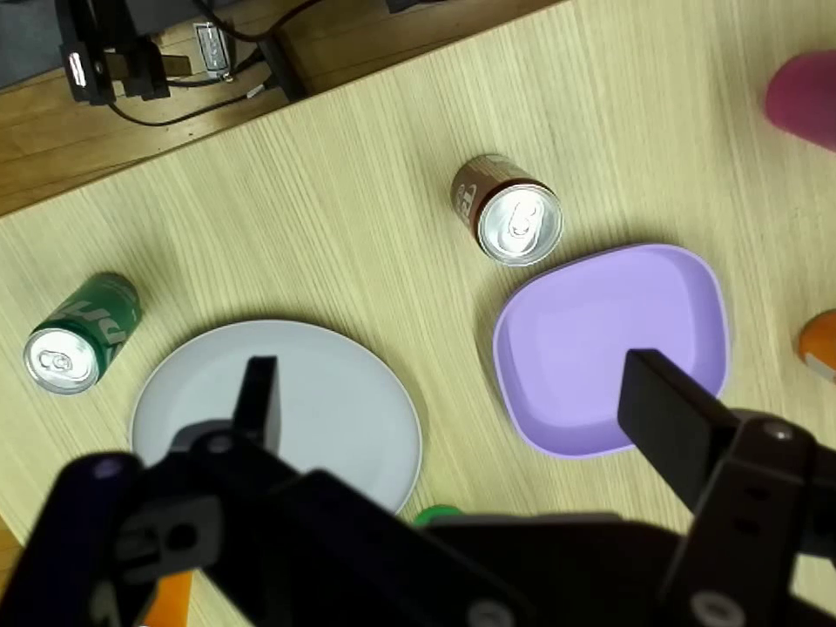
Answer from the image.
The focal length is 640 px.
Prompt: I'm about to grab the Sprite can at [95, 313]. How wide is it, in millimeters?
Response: Around 58 millimeters, I'd say.

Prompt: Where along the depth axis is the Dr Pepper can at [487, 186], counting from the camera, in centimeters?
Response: I'd say 42 centimeters.

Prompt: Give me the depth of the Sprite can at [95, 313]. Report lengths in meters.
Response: Maybe 0.48 meters.

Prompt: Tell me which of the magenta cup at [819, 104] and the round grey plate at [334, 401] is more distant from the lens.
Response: The round grey plate lies farther out.

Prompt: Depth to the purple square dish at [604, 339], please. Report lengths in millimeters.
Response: It's roughly 546 millimeters from the lens.

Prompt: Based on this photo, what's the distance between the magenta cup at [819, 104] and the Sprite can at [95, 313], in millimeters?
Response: roughly 511 millimeters

